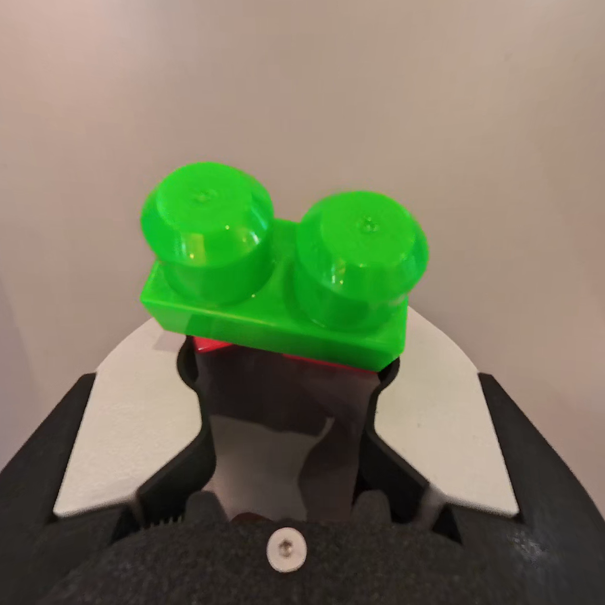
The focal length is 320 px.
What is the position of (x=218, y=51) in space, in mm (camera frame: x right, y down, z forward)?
(-44, -129, 177)

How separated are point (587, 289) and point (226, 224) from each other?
0.181m

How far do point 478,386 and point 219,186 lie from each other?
0.078m

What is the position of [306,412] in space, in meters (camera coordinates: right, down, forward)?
(0.002, 0.048, 0.137)

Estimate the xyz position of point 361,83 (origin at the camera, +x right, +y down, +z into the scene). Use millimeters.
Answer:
(30, -114, 180)

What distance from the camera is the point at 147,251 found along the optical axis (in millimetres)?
148

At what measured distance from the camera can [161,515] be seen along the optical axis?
6.2 cm

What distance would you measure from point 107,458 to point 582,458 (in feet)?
0.601

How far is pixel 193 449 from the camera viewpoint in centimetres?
6.6

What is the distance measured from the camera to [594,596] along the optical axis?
0.151 feet

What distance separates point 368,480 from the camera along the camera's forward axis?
7.4 cm

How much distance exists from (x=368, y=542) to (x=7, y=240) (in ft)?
0.604

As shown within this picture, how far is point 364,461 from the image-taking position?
0.244 ft

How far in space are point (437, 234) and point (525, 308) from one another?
0.053 m

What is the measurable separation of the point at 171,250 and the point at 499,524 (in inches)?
3.01

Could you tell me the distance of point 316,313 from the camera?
72 mm

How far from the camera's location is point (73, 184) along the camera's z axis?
153mm

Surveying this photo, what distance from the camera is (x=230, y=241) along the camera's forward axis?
0.062m
